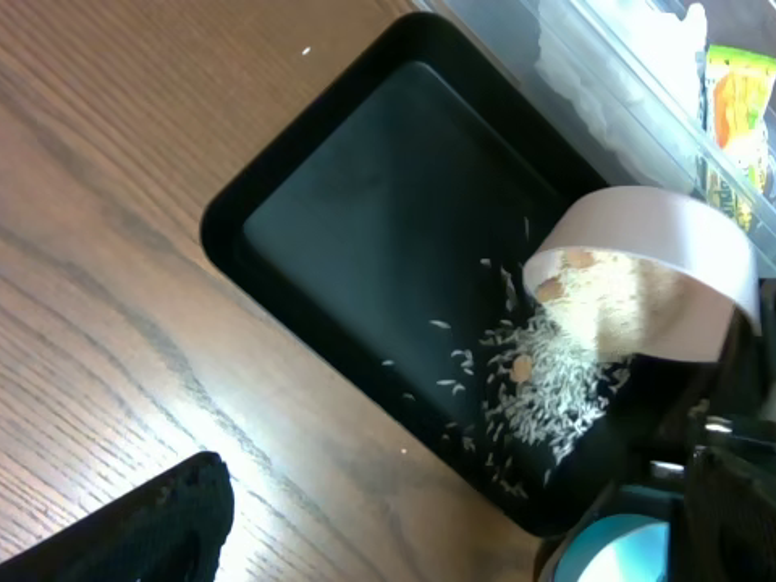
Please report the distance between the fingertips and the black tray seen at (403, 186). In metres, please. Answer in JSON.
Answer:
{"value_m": 0.254}
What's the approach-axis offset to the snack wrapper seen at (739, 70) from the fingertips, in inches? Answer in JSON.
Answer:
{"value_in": 11.7}
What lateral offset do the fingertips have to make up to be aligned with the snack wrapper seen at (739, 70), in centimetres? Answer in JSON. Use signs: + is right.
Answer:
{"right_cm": 18.5}
